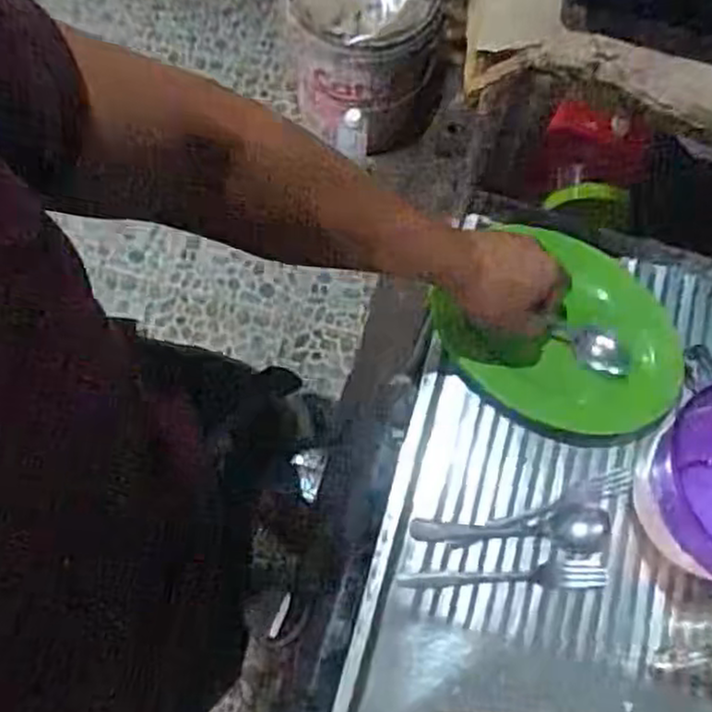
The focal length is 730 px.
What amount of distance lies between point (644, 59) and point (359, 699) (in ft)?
1.801

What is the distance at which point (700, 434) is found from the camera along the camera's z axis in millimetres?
621

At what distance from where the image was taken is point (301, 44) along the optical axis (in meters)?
1.426

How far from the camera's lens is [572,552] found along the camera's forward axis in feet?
2.064

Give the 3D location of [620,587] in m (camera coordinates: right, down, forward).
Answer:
(0.227, 0.198, 0.623)

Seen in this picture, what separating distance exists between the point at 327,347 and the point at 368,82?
1.740ft

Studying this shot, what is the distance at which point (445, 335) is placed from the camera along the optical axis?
68.8cm

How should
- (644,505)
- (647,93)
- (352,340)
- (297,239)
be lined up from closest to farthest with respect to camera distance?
(297,239)
(647,93)
(644,505)
(352,340)

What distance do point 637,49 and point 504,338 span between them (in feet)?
0.876

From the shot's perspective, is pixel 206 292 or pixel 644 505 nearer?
pixel 644 505

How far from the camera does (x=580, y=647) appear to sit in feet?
2.003

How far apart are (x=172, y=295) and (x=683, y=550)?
1.190 meters

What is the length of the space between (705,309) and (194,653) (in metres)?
1.033

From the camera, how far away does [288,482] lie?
1.428m

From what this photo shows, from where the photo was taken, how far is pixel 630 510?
0.640 metres

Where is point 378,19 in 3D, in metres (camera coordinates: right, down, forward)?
(0.044, -0.659, 1.424)

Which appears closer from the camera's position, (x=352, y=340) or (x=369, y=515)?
(x=369, y=515)

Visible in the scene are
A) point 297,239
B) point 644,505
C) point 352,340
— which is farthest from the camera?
point 352,340

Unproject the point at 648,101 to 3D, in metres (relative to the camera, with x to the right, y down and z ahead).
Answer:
(0.225, -0.195, 0.558)

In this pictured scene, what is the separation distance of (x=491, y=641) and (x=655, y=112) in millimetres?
449

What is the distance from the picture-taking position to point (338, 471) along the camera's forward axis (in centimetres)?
141.8

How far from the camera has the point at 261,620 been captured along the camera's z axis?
133.0 centimetres

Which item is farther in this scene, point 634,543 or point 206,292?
point 206,292
